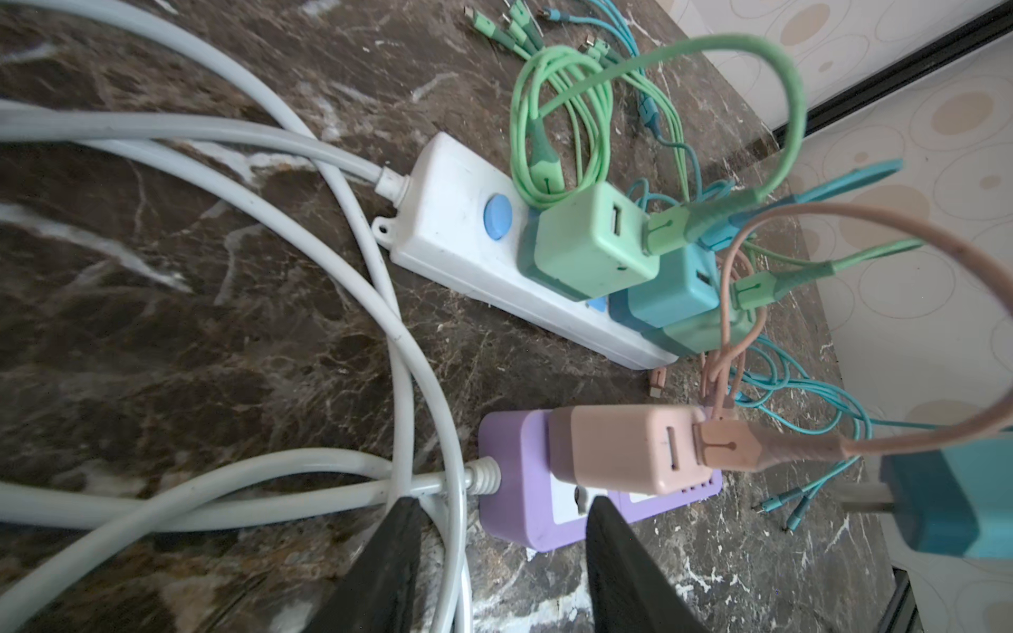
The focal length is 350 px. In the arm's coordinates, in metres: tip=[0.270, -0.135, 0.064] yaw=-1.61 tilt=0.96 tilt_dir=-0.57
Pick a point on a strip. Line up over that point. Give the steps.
Strip: pixel (508, 454)
Where the gripper would land: (427, 501)
Error right in the image ≈ 0.029 m
Error up in the image ≈ 0.015 m
Image right, in the arm's axes = (cos(yaw), sin(yaw)) = (cos(-1.61), sin(-1.61)) = (-0.039, -0.999)
Image up, in the arm's axes = (-sin(yaw), cos(yaw)) = (0.999, -0.039)
Move = error right × image right + error up × image up = 0.029 × (-0.039, -0.999) + 0.015 × (0.999, -0.039) = (0.014, -0.030) m
New position = tip + move = (0.270, -0.135) + (0.014, -0.030) = (0.284, -0.165) m
Distance to move = √(0.014² + (-0.030)²) = 0.033 m
Lined up already (within 0.02 m)? 0.033 ≥ 0.02, so no
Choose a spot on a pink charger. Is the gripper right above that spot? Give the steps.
Pink charger: pixel (620, 449)
Where the gripper would land: (427, 501)
Error right in the image ≈ 0.043 m
Error up in the image ≈ 0.017 m
Image right, in the arm's axes = (cos(yaw), sin(yaw)) = (cos(-1.61), sin(-1.61)) = (-0.039, -0.999)
Image up, in the arm's axes = (-sin(yaw), cos(yaw)) = (0.999, -0.039)
Move = error right × image right + error up × image up = 0.043 × (-0.039, -0.999) + 0.017 × (0.999, -0.039) = (0.015, -0.044) m
New position = tip + move = (0.270, -0.135) + (0.015, -0.044) = (0.285, -0.179) m
Distance to move = √(0.015² + (-0.044)²) = 0.046 m
Lined up (within 0.02 m)? 0.046 ≥ 0.02, so no
